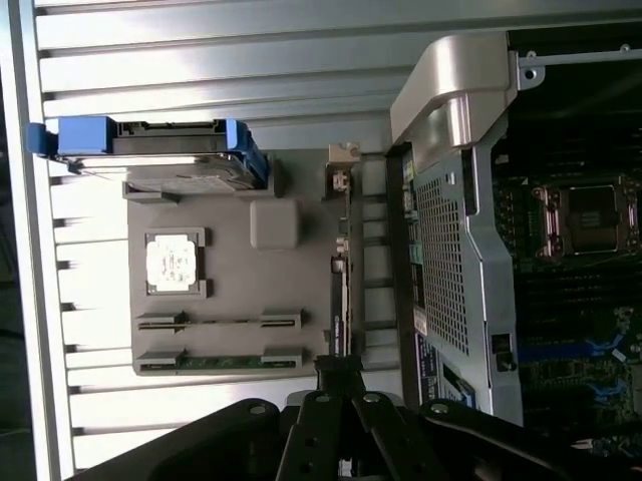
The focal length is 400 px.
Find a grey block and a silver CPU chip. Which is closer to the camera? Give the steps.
Grey block: at (274, 221), depth: about 22.7 cm
Silver CPU chip: at (173, 262), depth: about 34.9 cm
Comparison: 22.7 < 34.9
Closer to the camera: grey block
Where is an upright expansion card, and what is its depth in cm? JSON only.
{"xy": [346, 266], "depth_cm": 29.3}
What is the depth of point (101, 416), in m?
0.37
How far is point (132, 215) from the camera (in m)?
0.36
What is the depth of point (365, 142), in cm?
37.3
